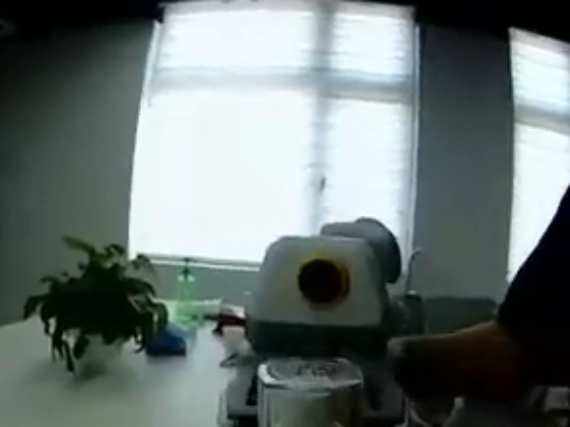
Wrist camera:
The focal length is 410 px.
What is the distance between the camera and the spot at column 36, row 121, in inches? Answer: Around 106.1 inches
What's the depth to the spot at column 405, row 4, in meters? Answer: Around 2.456 meters
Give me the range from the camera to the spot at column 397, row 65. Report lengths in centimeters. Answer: Around 252.5 centimeters
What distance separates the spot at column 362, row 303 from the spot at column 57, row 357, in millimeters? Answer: Around 1189 millimeters
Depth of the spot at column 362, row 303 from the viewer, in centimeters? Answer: Around 21.0 centimeters
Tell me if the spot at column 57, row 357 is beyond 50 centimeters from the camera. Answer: Yes
